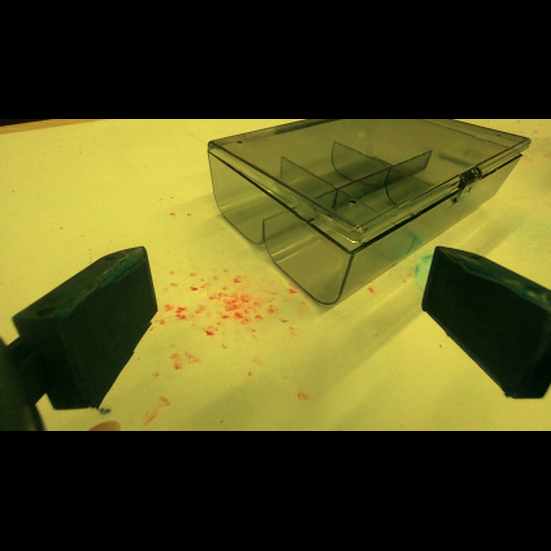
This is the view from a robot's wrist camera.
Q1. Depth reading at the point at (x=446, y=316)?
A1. Approximately 0.076 m

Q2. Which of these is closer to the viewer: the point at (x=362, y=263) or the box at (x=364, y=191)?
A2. The point at (x=362, y=263)

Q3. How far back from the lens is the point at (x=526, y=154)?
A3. Approximately 0.316 m

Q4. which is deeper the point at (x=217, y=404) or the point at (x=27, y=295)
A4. The point at (x=27, y=295)

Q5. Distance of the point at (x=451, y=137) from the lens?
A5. Approximately 0.223 m

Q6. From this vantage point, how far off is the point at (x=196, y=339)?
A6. Approximately 0.137 m

